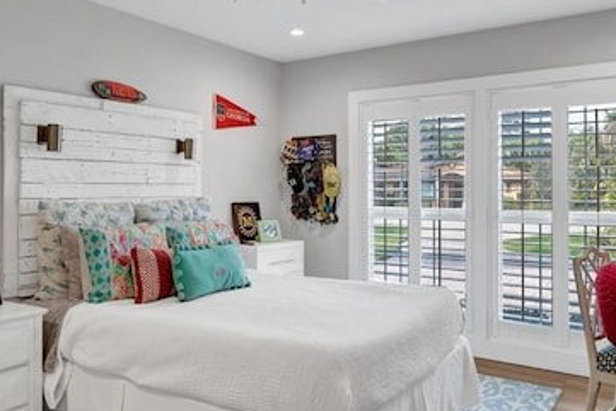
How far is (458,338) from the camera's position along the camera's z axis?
3.19 meters

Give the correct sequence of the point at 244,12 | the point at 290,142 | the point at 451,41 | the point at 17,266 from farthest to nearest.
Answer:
1. the point at 290,142
2. the point at 451,41
3. the point at 244,12
4. the point at 17,266

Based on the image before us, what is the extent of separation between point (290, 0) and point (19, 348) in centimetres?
259

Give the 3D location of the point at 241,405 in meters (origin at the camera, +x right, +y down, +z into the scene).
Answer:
(-0.27, 0.79, 2.22)

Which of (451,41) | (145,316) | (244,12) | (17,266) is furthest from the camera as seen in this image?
(451,41)

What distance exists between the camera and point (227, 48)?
476 centimetres

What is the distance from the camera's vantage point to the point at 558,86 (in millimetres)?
4117

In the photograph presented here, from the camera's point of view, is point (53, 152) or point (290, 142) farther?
point (290, 142)

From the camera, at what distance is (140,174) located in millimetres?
3917

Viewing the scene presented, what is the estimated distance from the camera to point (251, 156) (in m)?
5.08

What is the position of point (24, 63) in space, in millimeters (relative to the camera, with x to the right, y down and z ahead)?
(-1700, -850, 3194)

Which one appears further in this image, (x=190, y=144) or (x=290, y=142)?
(x=290, y=142)

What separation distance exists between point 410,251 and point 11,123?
3198 mm

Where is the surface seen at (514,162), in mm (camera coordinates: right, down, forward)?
(1575, -333, 4312)

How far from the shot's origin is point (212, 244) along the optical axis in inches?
136

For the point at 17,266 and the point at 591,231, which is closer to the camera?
the point at 17,266

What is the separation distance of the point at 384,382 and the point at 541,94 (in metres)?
2.82

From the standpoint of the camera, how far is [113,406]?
8.71ft

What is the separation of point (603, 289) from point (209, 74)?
324 centimetres

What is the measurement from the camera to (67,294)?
3116 mm

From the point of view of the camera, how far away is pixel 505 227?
4.36 m

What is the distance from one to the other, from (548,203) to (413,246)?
111 cm

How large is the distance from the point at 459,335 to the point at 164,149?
2.43 metres
